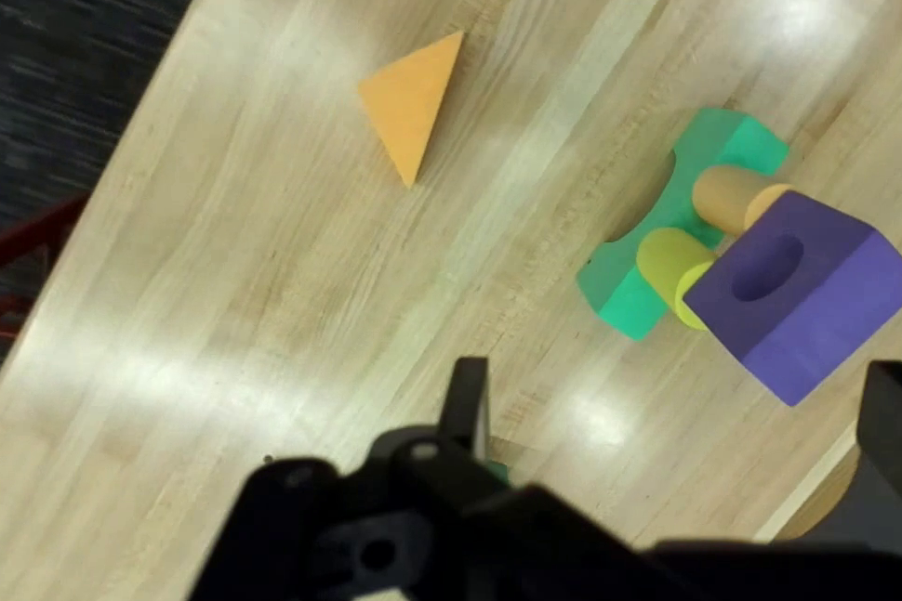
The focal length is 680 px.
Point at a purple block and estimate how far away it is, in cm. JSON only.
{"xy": [802, 301], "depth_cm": 27.9}
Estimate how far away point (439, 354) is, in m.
0.510
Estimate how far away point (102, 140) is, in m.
1.309
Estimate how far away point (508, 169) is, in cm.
47.3
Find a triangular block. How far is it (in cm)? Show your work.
Location: (412, 106)
Edge pixels: (360, 83), (439, 110)
Size in pixels = √((439 - 360)² + (110 - 83)²) = 83 px
Real size ≈ 4.8 cm
Distance = focal length · real size / size in pixels = 680 · 4.8 / 83 = 39.3 cm
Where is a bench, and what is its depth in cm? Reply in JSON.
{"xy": [328, 254], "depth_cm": 47.3}
